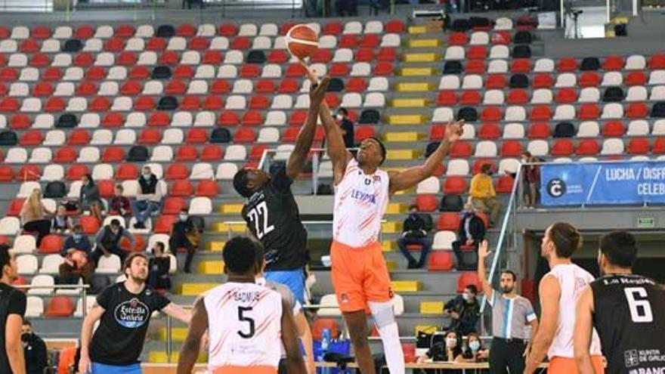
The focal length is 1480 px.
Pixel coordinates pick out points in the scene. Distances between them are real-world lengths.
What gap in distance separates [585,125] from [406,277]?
5898 mm

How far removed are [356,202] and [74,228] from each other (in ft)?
50.4

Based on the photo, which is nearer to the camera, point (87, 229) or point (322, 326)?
point (322, 326)

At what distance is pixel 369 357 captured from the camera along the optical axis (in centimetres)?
1292

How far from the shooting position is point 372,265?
12.8 meters

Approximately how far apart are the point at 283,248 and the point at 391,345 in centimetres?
127

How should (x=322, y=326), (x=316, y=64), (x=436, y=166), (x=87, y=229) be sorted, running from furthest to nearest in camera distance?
(x=316, y=64) → (x=87, y=229) → (x=322, y=326) → (x=436, y=166)

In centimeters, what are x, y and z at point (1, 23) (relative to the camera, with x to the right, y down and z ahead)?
(-852, -420, 3825)

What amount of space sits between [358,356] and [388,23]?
23654 mm

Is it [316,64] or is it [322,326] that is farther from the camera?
[316,64]

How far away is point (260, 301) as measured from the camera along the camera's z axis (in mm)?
9492

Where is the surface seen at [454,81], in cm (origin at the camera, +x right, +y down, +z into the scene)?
(267, -229, 3244)

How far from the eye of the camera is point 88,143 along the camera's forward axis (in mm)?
31734

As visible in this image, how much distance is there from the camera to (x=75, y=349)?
21.5 m

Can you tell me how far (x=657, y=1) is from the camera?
34.0 metres

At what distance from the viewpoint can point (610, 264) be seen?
9.93 metres

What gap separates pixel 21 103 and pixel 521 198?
13420mm

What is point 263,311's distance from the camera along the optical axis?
9484mm

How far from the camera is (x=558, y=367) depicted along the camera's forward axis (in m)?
11.4

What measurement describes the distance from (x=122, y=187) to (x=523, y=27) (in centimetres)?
1105

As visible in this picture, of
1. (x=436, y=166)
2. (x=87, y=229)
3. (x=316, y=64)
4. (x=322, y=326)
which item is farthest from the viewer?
(x=316, y=64)

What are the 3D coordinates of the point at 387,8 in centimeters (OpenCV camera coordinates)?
(140, -455, 3784)

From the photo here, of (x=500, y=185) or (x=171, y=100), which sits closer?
(x=500, y=185)
